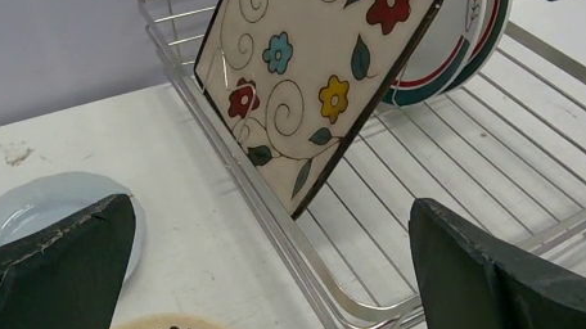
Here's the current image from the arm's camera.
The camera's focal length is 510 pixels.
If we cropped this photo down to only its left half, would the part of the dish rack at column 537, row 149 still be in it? No
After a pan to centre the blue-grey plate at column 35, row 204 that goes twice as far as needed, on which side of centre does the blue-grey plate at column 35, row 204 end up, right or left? Right
